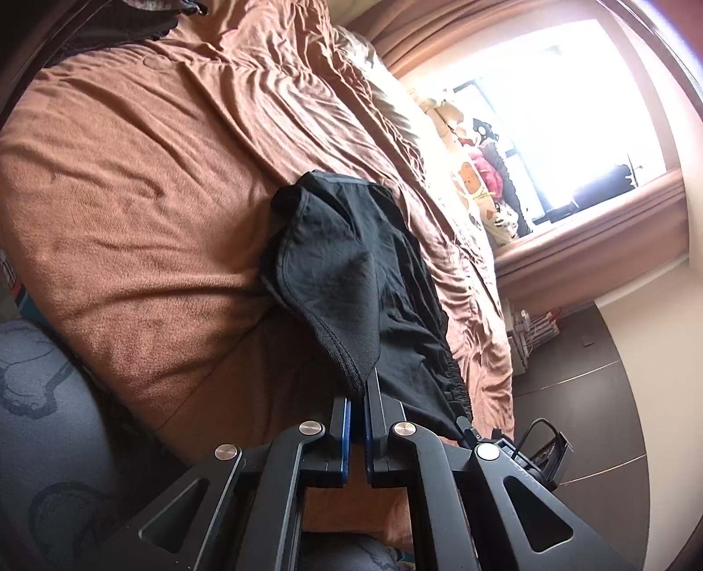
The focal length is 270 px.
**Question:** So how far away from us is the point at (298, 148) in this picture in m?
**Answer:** Around 0.358 meters

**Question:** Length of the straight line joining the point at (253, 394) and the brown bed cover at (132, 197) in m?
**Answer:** Around 0.179 meters

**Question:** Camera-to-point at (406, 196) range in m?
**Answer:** Around 0.594 meters

